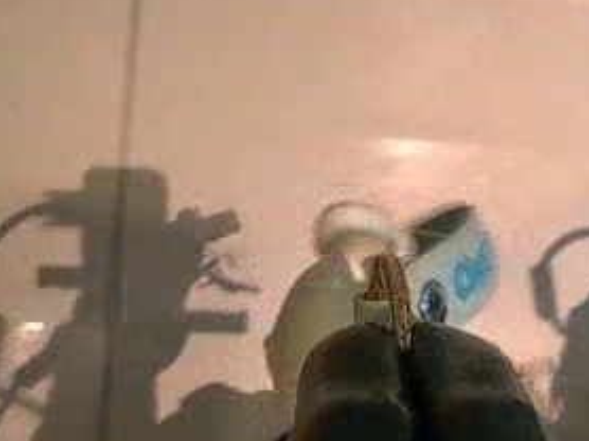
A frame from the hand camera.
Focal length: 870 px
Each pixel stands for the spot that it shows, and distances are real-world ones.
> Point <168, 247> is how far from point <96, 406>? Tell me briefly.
About 13.2 cm apart.
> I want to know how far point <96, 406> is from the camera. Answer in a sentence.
It's roughly 64.9 cm from the lens.
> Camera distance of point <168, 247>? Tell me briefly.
65.7 cm, roughly.
